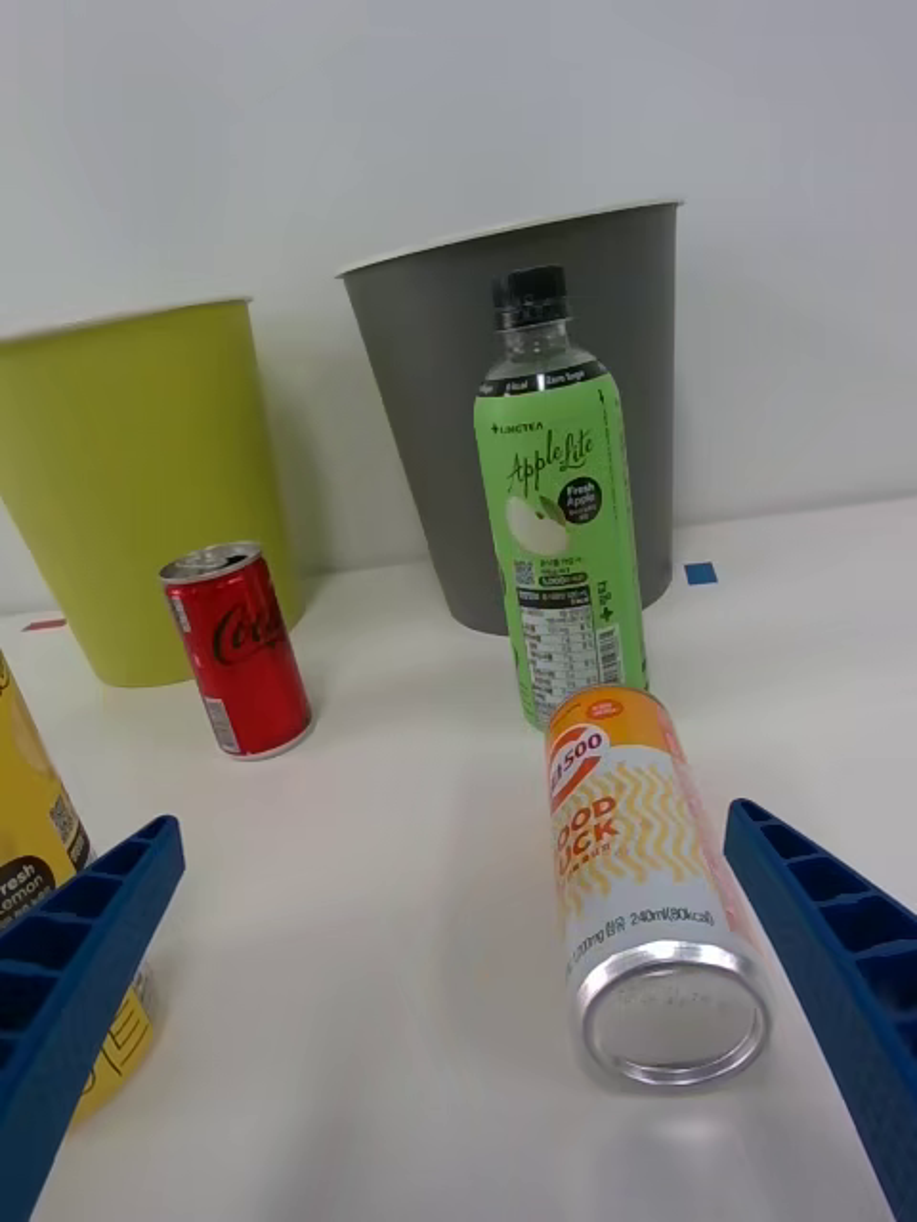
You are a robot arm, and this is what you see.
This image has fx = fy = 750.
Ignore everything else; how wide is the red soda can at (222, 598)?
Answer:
around 1.9 inches
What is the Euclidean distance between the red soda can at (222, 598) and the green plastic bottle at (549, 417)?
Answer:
around 6.9 inches
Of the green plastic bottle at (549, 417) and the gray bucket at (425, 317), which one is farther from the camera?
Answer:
the gray bucket
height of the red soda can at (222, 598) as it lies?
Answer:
around 4.1 inches
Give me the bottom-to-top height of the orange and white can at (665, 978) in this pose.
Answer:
around 2.1 inches
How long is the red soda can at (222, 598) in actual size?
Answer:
around 4.4 inches
